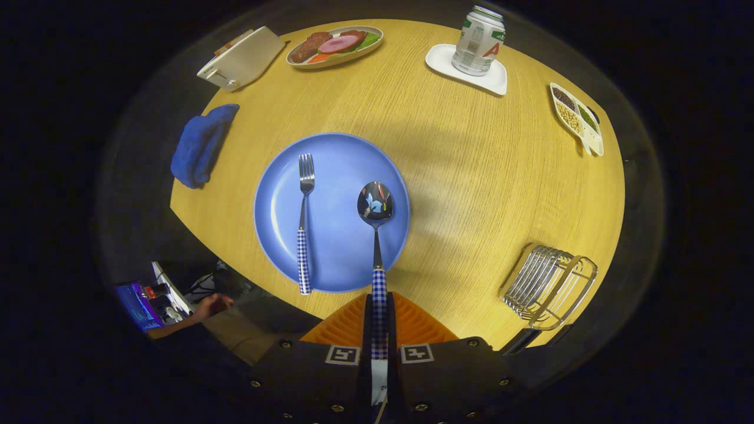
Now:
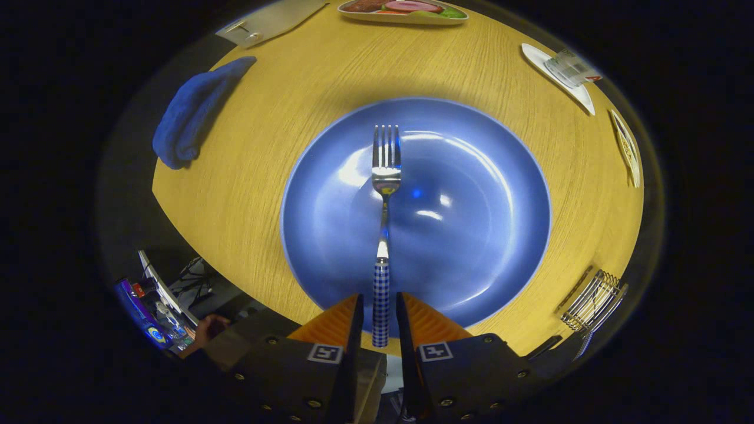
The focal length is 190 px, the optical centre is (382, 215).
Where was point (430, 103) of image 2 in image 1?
[321, 142]
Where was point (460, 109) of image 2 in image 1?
[337, 141]
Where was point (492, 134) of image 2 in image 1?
[359, 150]
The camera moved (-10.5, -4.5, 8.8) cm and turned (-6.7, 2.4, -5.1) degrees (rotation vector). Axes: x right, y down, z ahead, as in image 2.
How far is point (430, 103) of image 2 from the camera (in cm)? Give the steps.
Same point in image 1: (321, 142)
Lens distortion: too large to triangulate
Estimated depth ≈ 10.3 cm
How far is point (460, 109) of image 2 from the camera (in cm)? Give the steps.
Same point in image 1: (337, 141)
Lens distortion: too large to triangulate
Estimated depth ≈ 10.3 cm
